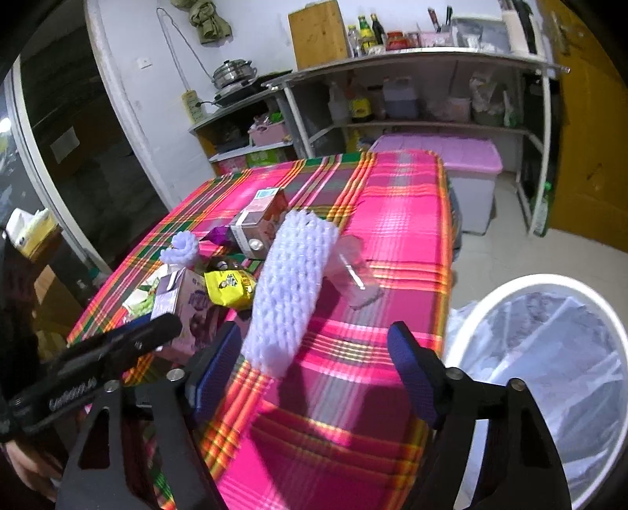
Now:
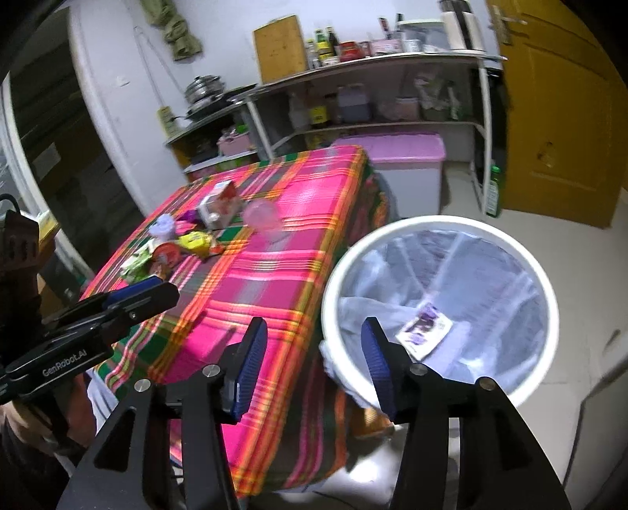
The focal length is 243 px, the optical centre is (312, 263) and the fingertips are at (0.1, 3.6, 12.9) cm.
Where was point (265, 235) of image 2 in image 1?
[342, 290]
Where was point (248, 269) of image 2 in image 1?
[325, 354]
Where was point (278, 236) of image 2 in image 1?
[364, 295]
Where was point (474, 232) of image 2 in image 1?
[579, 296]
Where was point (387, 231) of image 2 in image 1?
[503, 296]
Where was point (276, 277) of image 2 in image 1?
[376, 380]
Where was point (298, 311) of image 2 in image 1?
[415, 445]
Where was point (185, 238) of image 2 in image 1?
[215, 278]
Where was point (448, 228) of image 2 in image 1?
[559, 292]
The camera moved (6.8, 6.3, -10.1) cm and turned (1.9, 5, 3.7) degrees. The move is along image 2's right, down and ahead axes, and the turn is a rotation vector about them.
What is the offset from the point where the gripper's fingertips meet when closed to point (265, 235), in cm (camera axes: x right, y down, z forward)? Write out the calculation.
Match in image 1: (342, 290)
Lens distortion: small
Corrected for the turn = (342, 290) rotated by (-1.9, -5, -3.7) degrees = (323, 297)
Shift in y = 297 − 235 = 62 px
Pixels from centre = 297 − 263 = 34 px
Depth = (focal length × move down − pixels from centre × move ahead) ÷ shift = (243 × 6.3 − 34 × (-10.1)) ÷ 62 = (1530.9 − (-343.4)) ÷ 62 = 1874.3 ÷ 62 = 30.2 cm
Right of the camera ≈ -6.0 cm
Down from the camera ≈ -3.5 cm
From the fingertips = (right, down, depth) − fingertips = (-6.0, -3.5, 30.2) − (0.1, 3.6, 12.9) = (-6.1, -7.1, 17.3) cm
If I closed now, would that point be between the fingertips? no
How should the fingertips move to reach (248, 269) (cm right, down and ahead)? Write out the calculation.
Match in image 1: (325, 354)
Lens distortion: small
Corrected for the turn = (325, 354) rotated by (-1.9, -5, -3.7) degrees = (310, 363)
Shift in y = 363 − 269 = 94 px
Pixels from centre = 363 − 263 = 100 px
Depth = (focal length × move down − pixels from centre × move ahead) ÷ shift = (243 × 6.3 − 100 × (-10.1)) ÷ 94 = (1530.9 − (-1010)) ÷ 94 = 2540.9 ÷ 94 = 27.0 cm
Right of the camera ≈ -7.3 cm
Down from the camera ≈ 0.7 cm
From the fingertips = (right, down, depth) − fingertips = (-7.3, 0.7, 27.0) − (0.1, 3.6, 12.9) = (-7.4, -2.9, 14.1) cm
If I closed now, would that point be between the fingertips? no
